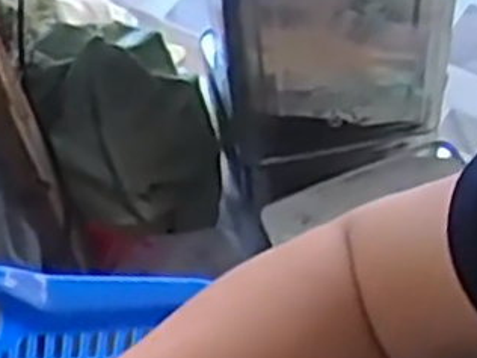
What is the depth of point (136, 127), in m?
1.087
